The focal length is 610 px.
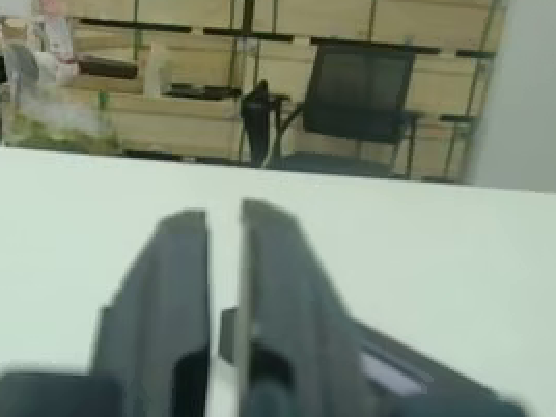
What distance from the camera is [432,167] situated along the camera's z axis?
291.2 centimetres

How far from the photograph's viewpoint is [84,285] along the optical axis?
0.342 m

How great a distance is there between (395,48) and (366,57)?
13.3cm

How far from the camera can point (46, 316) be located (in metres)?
0.299

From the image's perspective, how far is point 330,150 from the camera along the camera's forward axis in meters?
2.663

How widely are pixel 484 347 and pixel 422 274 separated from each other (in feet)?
0.342

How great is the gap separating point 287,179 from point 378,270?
0.911 feet

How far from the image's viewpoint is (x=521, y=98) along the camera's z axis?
2.724m

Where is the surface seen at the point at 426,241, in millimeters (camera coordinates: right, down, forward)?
(119, 28, 510)

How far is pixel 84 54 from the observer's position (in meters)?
2.948

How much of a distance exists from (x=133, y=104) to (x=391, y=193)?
7.548 feet

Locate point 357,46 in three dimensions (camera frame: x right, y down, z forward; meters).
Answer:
(0.313, -0.641, 2.576)

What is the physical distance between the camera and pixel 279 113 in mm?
2550

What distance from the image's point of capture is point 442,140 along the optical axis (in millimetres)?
2890

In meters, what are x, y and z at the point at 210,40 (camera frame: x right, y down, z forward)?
(-0.325, -0.792, 2.986)

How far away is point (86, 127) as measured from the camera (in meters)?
2.529
